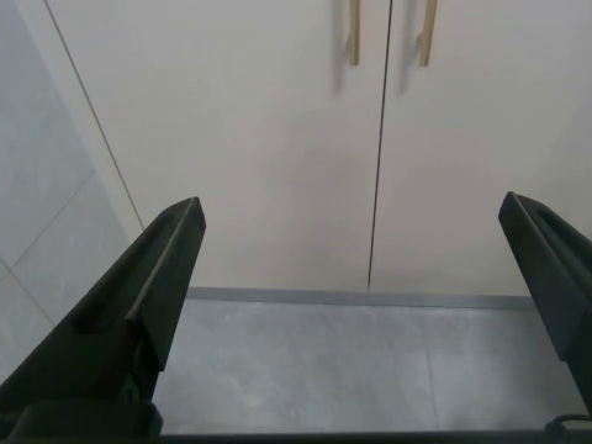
How much depth separates the cabinet doors located at <300, 147> from pixel <286, 223> in centimetres? Answer: About 11.1 centimetres.
Give me the range from the camera to pixel <188, 88>. Report lengths in centimetres. Answer: About 54.5 centimetres.
hey which is further back, pixel <95, 185> or pixel <551, 133> Answer: Pixel <95, 185>.
